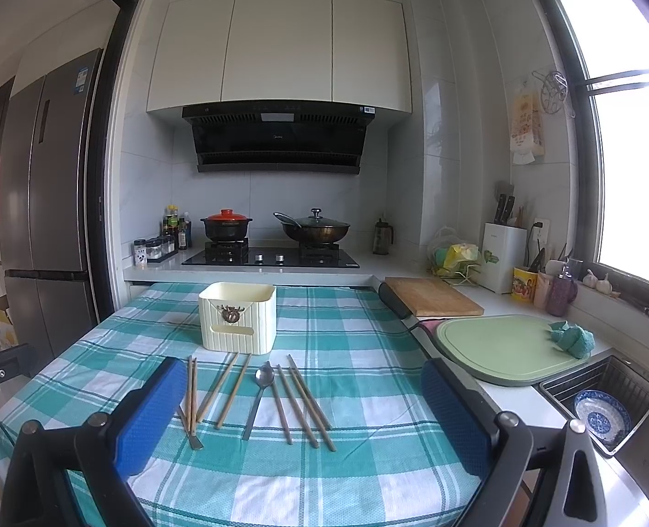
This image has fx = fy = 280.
extra camera distance the surface at (x=235, y=180) compared to the surface at (x=125, y=300) = 52.9 cm
depth to the surface at (x=126, y=311) = 71.5 cm
the surface at (x=324, y=453) z distance from camera = 33.0 cm
straight-line distance the surface at (x=443, y=136) to the surface at (x=303, y=502) = 131.4 cm
dist the surface at (x=126, y=311) to the surface at (x=324, y=453) = 73.9 cm
